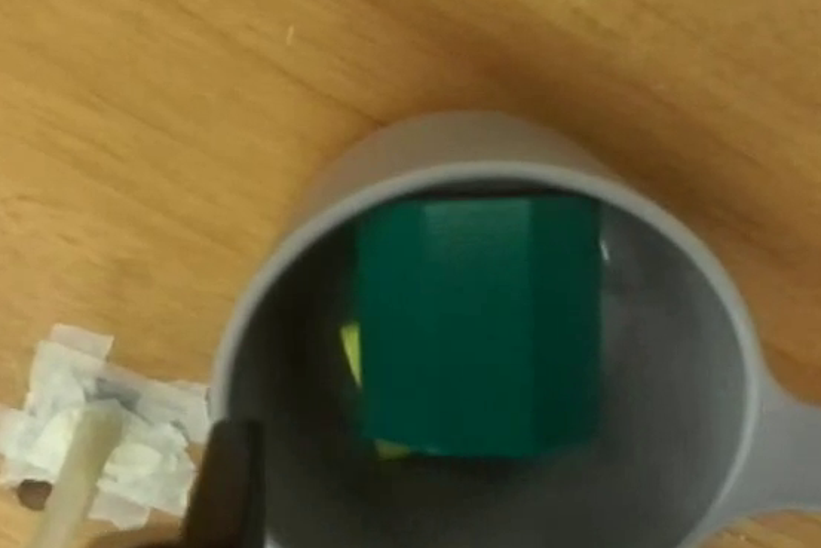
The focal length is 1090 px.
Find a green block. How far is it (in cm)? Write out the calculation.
Position in the image: (471, 328)
Endpoints: (478, 198), (478, 458)
Size in pixels = 458 - 198 = 260 px
Real size ≈ 4.3 cm
Depth = focal length · real size / size in pixels = 1090 · 4.3 / 260 = 18.0 cm
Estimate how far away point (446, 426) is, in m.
0.177
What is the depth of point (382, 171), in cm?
16.1
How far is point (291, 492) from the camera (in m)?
0.187
